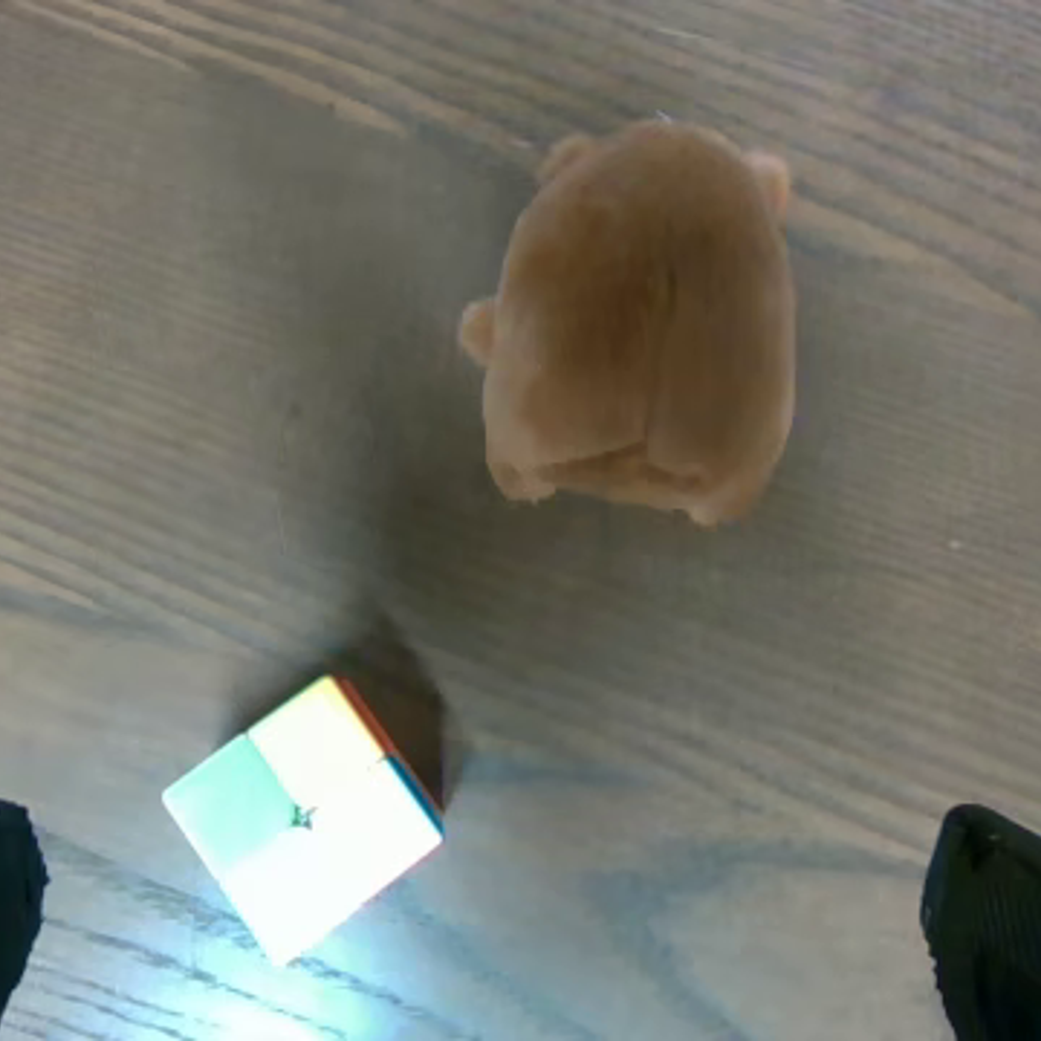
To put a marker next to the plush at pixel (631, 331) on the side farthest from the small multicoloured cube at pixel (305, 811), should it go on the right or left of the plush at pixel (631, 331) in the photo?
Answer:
Right
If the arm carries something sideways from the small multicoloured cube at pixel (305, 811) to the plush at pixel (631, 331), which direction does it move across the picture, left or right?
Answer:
Right
